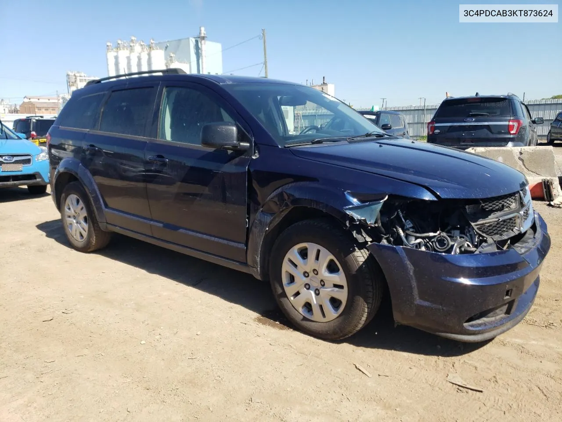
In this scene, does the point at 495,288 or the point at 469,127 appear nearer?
the point at 495,288

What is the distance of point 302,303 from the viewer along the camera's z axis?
10.3 ft

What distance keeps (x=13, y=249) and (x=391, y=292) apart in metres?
4.90

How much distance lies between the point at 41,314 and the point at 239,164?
6.83ft

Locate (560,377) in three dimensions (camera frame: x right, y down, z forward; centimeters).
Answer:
(169, 101, 265)

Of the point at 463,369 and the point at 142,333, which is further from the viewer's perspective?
the point at 142,333

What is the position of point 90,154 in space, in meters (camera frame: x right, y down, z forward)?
(-2.10, -0.62, 4.83)

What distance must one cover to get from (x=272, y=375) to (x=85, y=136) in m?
3.61

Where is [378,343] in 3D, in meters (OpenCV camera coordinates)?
(0.69, 0.94, 3.10)

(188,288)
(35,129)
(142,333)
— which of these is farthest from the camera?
(35,129)

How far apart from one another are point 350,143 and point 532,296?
170 centimetres

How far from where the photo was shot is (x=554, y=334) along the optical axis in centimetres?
314

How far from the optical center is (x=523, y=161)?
7.87 m

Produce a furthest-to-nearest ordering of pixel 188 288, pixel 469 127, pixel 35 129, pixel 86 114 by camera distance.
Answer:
pixel 35 129, pixel 469 127, pixel 86 114, pixel 188 288

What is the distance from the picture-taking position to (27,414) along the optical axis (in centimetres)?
240

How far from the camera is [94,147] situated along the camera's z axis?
4.77 meters

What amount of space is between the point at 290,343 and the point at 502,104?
7480 millimetres

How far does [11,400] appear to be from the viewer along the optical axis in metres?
2.51

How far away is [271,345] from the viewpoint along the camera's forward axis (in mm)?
3086

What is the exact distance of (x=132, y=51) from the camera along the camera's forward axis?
40.1 metres

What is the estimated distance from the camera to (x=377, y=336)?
10.5ft

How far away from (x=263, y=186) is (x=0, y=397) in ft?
6.86
